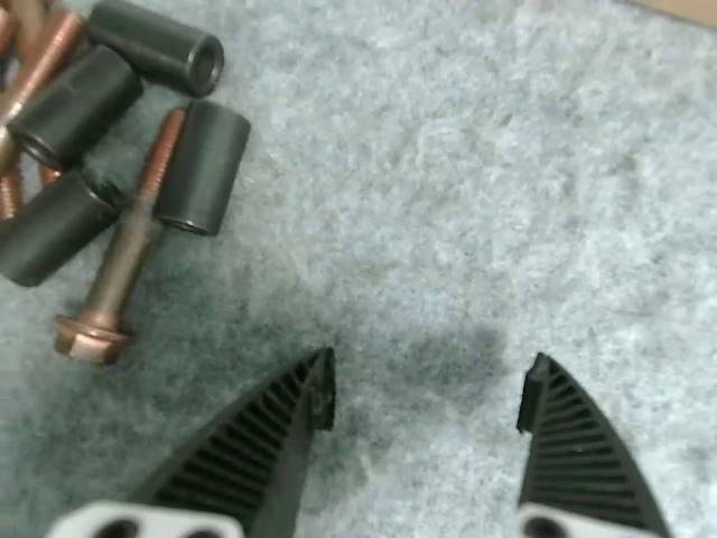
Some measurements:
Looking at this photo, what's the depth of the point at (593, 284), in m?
It's 0.132 metres away.

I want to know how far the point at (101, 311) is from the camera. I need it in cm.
Its depth is about 12.5 centimetres.

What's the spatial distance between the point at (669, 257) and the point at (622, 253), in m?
Somewhere around 0.012 metres.

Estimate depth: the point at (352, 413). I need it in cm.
About 13.0 centimetres.

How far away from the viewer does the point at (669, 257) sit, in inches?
5.2 inches or so.

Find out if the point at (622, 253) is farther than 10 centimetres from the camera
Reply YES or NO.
YES

